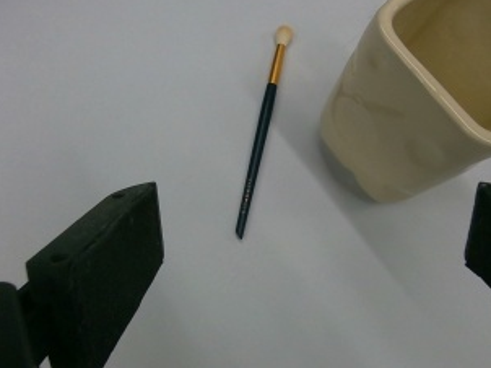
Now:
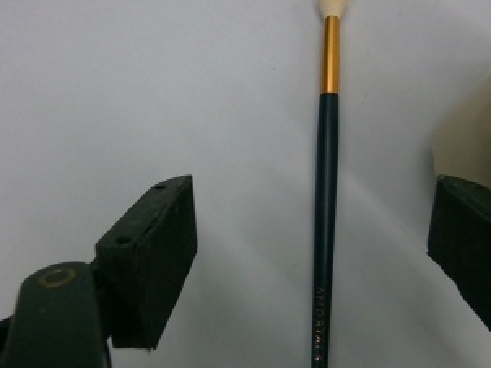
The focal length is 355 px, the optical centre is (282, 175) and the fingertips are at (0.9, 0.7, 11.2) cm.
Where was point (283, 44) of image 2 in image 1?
[251, 55]
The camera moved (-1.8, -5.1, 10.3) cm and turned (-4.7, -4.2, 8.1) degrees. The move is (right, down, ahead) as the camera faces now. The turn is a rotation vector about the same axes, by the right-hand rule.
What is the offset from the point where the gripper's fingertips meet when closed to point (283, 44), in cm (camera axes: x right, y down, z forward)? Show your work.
In image 1: (251, 55)
Lens distortion: small
Without the rotation = (251, 55) rotated by (4.7, 4.2, -8.1) degrees = (257, 26)
Shift in x = 257 − 283 = -26 px
Pixels from centre = 257 − 282 = -25 px
Depth = (focal length × move right − pixels from centre × move ahead) / shift = (355 × (-1.8) − (-25) × 10.3) / (-26) = (-639 − (-257.5)) / (-26) = -381.5 / (-26) = 14.7 cm
Right of the camera = (x − centre x) × depth / focal length = (283 − 282) × 14.7 / 355 = 0.0 cm
Down from the camera = (y − centre y) × depth / focal length = (44 − 175) × 14.7 / 355 = -5.4 cm
Offset = (right, down, depth) − fingertips = (0.0, -5.4, 14.7) − (0.9, 0.7, 11.2) = (-0.9, -6.1, 3.5) cm
Between the fingers? no
